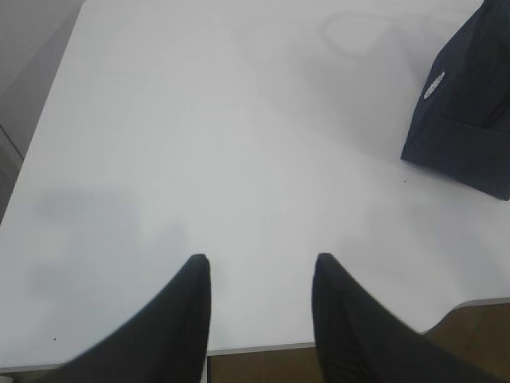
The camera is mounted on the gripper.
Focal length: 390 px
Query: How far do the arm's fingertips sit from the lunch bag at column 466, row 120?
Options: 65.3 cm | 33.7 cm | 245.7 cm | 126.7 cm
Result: 33.7 cm
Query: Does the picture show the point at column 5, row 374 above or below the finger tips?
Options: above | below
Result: below
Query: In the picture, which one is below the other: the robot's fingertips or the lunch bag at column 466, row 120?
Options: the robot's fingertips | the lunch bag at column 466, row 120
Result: the robot's fingertips
